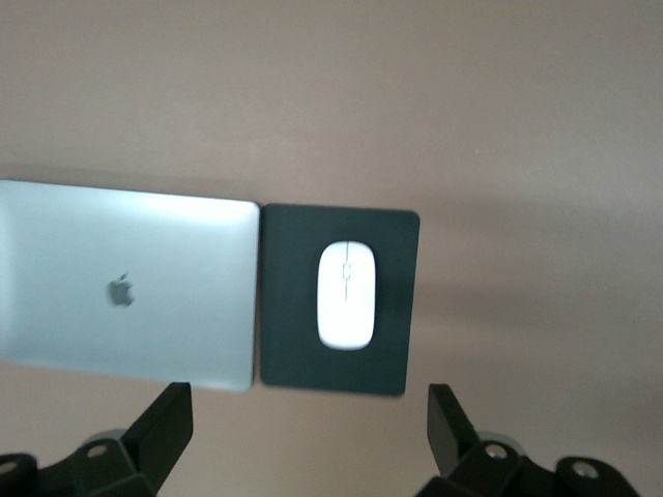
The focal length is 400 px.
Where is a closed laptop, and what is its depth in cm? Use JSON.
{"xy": [124, 290], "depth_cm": 43.6}
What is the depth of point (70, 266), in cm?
43.6
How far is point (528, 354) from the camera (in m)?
0.428
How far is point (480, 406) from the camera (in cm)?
44.3
